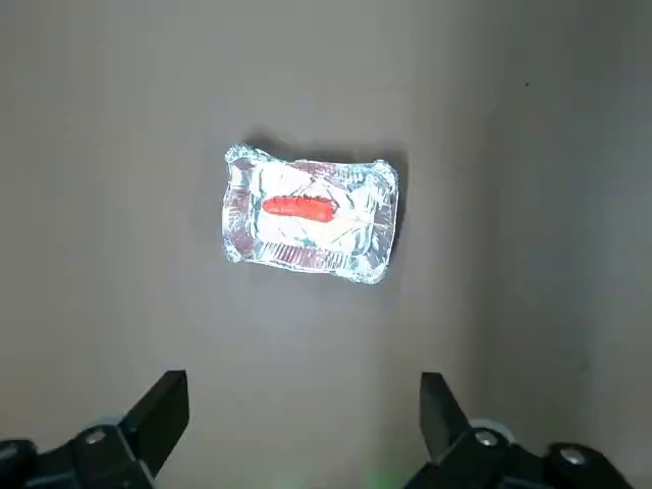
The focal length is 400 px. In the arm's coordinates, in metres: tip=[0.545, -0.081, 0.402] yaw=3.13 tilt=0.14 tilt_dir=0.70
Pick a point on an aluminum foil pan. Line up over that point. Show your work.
Aluminum foil pan: at (239, 169)
Where the gripper would land: (356, 226)
Error right in the image ≈ -0.153 m
Error up in the image ≈ 0.076 m
Image right, in the arm's axes = (cos(yaw), sin(yaw)) = (cos(3.13), sin(3.13)) = (-1.000, 0.012)
Image up, in the arm's axes = (-sin(yaw), cos(yaw)) = (-0.012, -1.000)
Move = error right * image right + error up * image up = -0.153 * (-1.000, 0.012) + 0.076 * (-0.012, -1.000) = (0.152, -0.078) m
New position = tip + move = (0.545, -0.081) + (0.152, -0.078) = (0.697, -0.159) m
Distance to move = sqrt(0.152^2 + (-0.078)^2) = 0.171 m
Already lined up (within 0.02 m)? 0.171 >= 0.02, so no
